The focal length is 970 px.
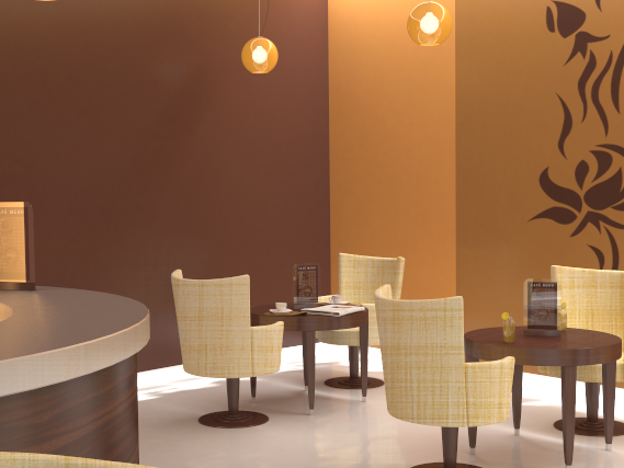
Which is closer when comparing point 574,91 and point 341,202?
point 574,91

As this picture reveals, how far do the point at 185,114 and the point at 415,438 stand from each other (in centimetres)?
345

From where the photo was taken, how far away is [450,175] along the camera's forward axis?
8.14m

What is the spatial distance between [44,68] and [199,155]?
1.64 meters

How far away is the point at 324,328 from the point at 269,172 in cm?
243

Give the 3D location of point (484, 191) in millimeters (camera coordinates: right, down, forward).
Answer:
(1376, -342, 7890)

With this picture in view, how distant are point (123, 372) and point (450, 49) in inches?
215

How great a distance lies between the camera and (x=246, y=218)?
8541 mm

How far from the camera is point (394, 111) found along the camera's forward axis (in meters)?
8.58

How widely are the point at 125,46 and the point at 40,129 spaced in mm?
1079

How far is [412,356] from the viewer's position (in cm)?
494

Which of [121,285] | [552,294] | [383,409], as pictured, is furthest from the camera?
[121,285]

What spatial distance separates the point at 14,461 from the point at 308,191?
7.10 meters

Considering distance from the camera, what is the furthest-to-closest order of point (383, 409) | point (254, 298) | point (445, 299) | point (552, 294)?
point (254, 298)
point (383, 409)
point (552, 294)
point (445, 299)

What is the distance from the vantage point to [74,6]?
7.17 meters

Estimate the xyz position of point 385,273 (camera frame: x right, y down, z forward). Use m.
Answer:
(0.59, 0.32, 7.93)

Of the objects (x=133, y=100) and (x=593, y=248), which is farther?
(x=133, y=100)

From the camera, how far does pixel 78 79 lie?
721 centimetres

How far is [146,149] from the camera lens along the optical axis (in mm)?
7745

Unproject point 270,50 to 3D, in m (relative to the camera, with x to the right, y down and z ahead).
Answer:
(-0.33, -1.46, 7.76)

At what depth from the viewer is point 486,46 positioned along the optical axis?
7.82 m

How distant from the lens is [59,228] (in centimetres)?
710

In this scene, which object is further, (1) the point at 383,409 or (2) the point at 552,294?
(1) the point at 383,409
